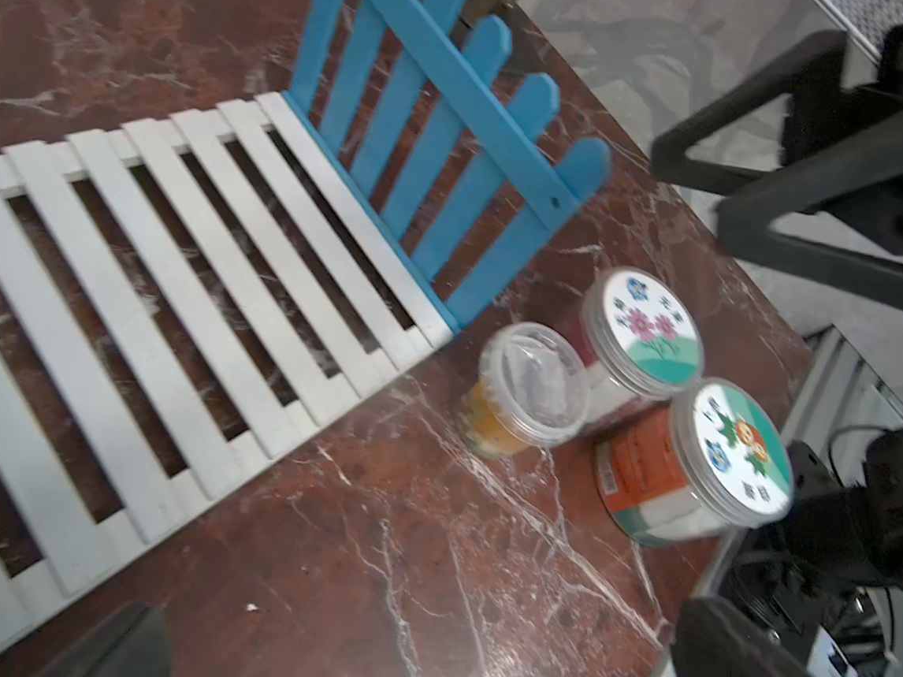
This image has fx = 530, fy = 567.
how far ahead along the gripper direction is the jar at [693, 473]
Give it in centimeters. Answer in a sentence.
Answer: The gripper's remaining advance to be level with the jar at [693, 473] is 18 centimeters.
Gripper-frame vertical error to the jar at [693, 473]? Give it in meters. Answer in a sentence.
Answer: The TCP, moving up or down in the tool frame to center on the jar at [693, 473], needs to go 0.12 meters down.
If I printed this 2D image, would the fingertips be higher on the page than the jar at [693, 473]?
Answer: No.
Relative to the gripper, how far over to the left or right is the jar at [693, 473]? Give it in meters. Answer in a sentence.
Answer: The side-to-side move that centers the gripper on the jar at [693, 473] is 0.16 meters right.
